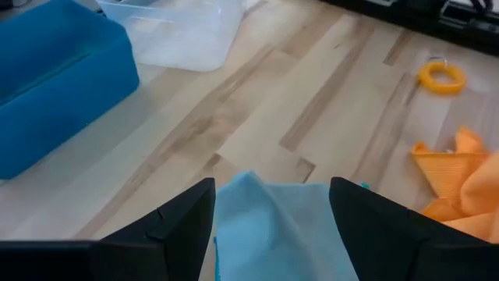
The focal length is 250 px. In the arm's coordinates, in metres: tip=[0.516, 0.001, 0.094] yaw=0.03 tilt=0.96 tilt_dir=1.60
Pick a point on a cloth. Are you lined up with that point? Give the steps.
Cloth: at (279, 244)
Going straight down, the gripper lands at: (272, 198)
Error right in the picture ≈ 0.003 m
Error up in the picture ≈ -0.018 m
Picture right, in the arm's axes = (cos(yaw), sin(yaw)) = (cos(0.03), sin(0.03)) = (1.000, 0.030)
Picture up, in the arm's axes = (-sin(yaw), cos(yaw)) = (-0.030, 1.000)
Move = error right × picture right + error up × picture up = 0.003 × (1.000, 0.030) + (-0.018) × (-0.030, 1.000) = (0.004, -0.018) m
New position = tip + move = (0.516, 0.001) + (0.004, -0.018) = (0.520, -0.017) m
Distance to move = √(0.004² + (-0.018)²) = 0.018 m
Lined up (within 0.02 m)? 0.018 < 0.02, so yes
